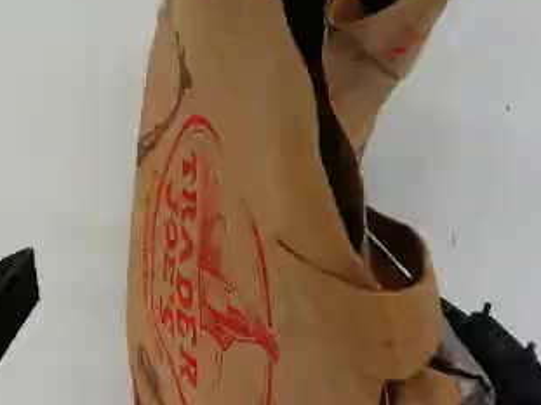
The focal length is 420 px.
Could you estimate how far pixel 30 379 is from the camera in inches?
18.31

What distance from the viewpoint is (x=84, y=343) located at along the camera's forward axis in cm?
45.7

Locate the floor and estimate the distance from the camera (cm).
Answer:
(79,172), 40.0 cm

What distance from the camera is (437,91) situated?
0.414 metres

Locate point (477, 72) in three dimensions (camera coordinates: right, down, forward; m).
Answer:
(0.187, -0.122, 0.413)

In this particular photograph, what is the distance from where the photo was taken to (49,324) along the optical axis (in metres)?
0.447

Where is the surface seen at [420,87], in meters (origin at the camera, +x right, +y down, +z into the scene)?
(0.136, -0.109, 0.411)

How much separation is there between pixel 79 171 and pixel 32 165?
50 mm

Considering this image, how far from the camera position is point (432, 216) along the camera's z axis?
0.451m

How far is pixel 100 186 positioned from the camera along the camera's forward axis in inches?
15.99

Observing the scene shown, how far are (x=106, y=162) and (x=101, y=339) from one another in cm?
20.7

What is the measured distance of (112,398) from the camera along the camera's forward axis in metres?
0.482

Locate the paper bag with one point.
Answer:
(207,315)

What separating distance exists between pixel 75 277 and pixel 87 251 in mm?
35

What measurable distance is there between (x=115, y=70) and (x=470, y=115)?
340mm

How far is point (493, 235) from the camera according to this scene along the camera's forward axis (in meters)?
0.463
